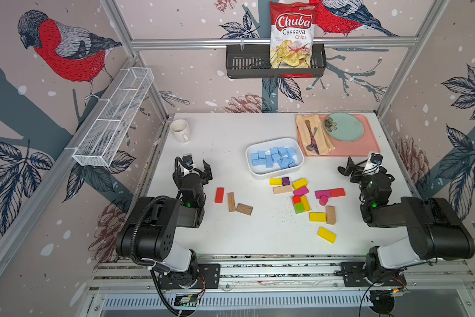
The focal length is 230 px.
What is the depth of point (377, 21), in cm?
90.4
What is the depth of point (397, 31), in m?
0.92
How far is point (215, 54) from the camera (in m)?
1.01
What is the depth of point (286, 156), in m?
1.04
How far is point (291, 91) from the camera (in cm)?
117.7
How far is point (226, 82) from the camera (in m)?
1.13
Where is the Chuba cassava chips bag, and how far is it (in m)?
(292, 24), 0.841 m
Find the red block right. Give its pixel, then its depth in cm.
(336, 192), 92.9 cm
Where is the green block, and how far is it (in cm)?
(299, 207), 87.9 cm
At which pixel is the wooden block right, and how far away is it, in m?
(330, 210), 0.866 m
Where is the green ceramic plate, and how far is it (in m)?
(344, 127), 1.149 m
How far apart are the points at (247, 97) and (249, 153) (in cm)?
33.6
